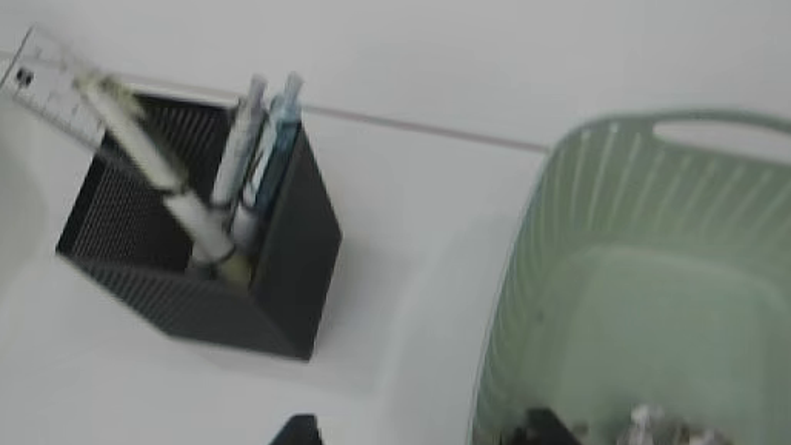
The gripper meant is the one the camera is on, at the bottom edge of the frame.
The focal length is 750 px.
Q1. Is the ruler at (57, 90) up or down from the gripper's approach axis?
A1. Up.

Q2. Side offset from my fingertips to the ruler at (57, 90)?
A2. Left 11.7 centimetres.

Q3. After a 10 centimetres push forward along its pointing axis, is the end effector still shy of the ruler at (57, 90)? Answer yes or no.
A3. Yes.

